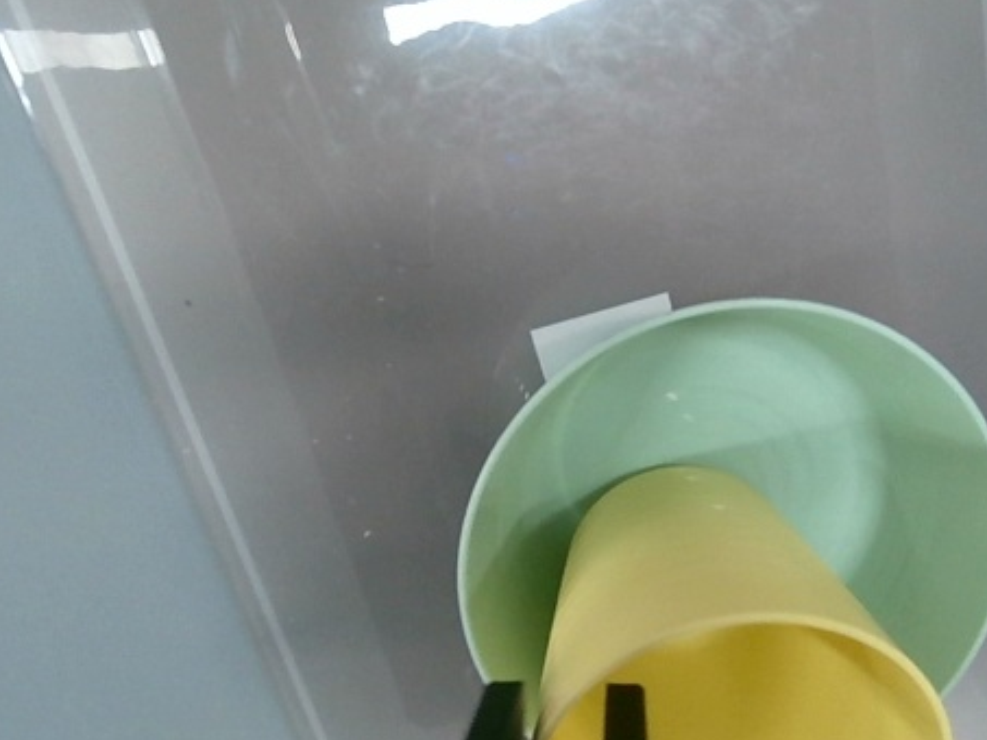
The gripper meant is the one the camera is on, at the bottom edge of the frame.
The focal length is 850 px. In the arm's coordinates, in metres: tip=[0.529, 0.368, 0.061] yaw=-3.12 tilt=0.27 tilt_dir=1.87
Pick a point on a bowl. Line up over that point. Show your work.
Bowl: pixel (905, 460)
Going straight down, the gripper lands at: (559, 567)
Error right in the picture ~ 0.091 m
Error up in the picture ~ 0.027 m
Picture right, in the arm's axes = (cos(yaw), sin(yaw)) = (cos(-3.12), sin(-3.12)) = (-1.000, -0.022)
Picture up, in the arm's axes = (-sin(yaw), cos(yaw)) = (0.022, -1.000)
Move = error right * picture right + error up * picture up = 0.091 * (-1.000, -0.022) + 0.027 * (0.022, -1.000) = (-0.090, -0.029) m
New position = tip + move = (0.529, 0.368) + (-0.090, -0.029) = (0.439, 0.339) m
Distance to move = sqrt((-0.090)**2 + (-0.029)**2) = 0.095 m
Already lined up (within 0.02 m)? 0.095 >= 0.02, so no
